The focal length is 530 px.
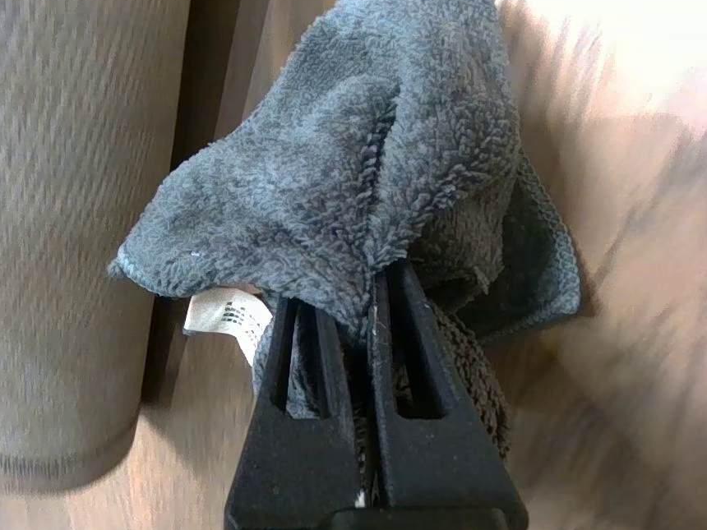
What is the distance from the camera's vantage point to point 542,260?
144 mm

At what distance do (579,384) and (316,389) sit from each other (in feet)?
0.30

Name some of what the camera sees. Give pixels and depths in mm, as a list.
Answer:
- cloth [350,163]: 113 mm

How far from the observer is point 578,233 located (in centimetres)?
14.4

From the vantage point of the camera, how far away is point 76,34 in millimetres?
145

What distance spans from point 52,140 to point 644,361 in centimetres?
17.9

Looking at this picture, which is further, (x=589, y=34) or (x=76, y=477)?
(x=76, y=477)

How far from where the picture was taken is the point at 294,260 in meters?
0.11

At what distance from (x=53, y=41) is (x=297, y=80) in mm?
73

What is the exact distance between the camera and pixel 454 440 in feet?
0.26

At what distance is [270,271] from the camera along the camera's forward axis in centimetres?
10.8

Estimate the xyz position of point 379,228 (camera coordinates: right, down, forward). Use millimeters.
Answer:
(5, -8, 113)

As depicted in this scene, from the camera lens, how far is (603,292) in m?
0.14

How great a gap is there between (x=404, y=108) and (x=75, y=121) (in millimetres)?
106

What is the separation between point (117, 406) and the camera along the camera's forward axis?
0.26m

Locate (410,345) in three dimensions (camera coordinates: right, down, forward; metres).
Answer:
(0.010, 0.015, 0.100)

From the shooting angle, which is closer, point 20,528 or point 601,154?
point 601,154
